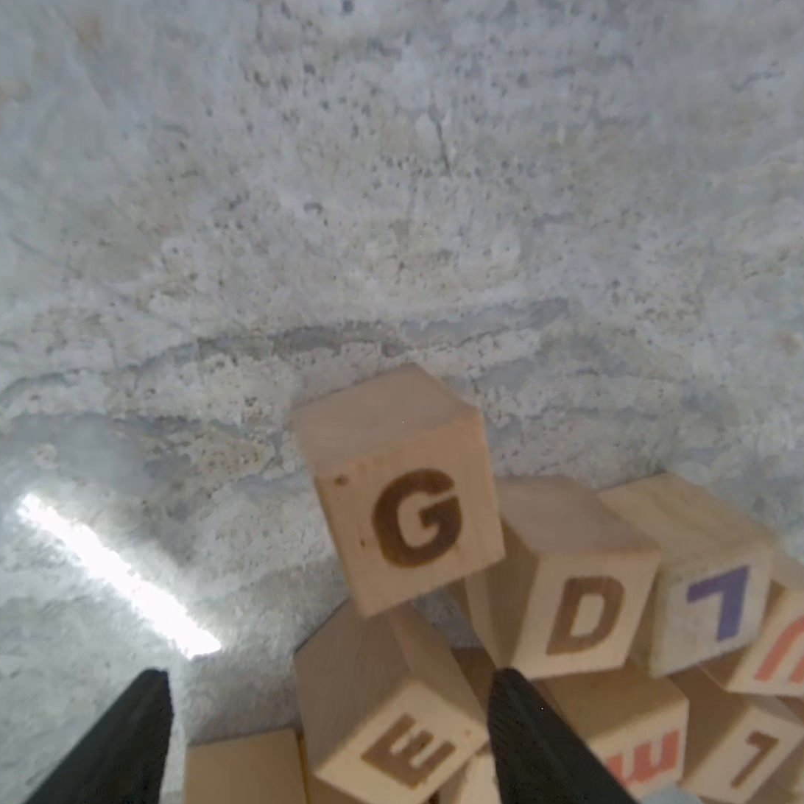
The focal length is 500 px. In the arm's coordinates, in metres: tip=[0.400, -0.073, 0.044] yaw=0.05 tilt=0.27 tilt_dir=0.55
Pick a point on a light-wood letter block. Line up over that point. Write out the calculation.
Light-wood letter block: pixel (395, 720)
Going straight down, the gripper lands at: (306, 588)
Error right in the picture ≈ 0.013 m
Error up in the picture ≈ -0.011 m
Picture right, in the arm's axes = (cos(yaw), sin(yaw)) = (cos(0.05), sin(0.05)) = (0.999, 0.050)
Picture up, in the arm's axes = (-sin(yaw), cos(yaw)) = (-0.050, 0.999)
Move = error right · picture right + error up · picture up = 0.013 · (0.999, 0.050) + (-0.011) · (-0.050, 0.999) = (0.014, -0.010) m
Target = tip + move = (0.400, -0.073) + (0.014, -0.010) = (0.414, -0.083) m
Distance to move = √(0.014² + (-0.010)²) = 0.017 m
Lined up before the move (within 0.02 m)? 0.017 < 0.02, so yes
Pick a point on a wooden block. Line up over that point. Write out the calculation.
Wooden block: pixel (389, 438)
Going straight down, the gripper lands at: (306, 588)
Error right in the picture ≈ 0.010 m
Error up in the picture ≈ 0.048 m
Picture right, in the arm's axes = (cos(yaw), sin(yaw)) = (cos(0.05), sin(0.05)) = (0.999, 0.050)
Picture up, in the arm's axes = (-sin(yaw), cos(yaw)) = (-0.050, 0.999)
Move = error right · picture right + error up · picture up = 0.010 · (0.999, 0.050) + 0.048 · (-0.050, 0.999) = (0.008, 0.048) m
Target = tip + move = (0.400, -0.073) + (0.008, 0.048) = (0.408, -0.025) m
Distance to move = √(0.008² + 0.048²) = 0.049 m
Lined up before the move (within 0.02 m)? 0.049 ≥ 0.02, so no
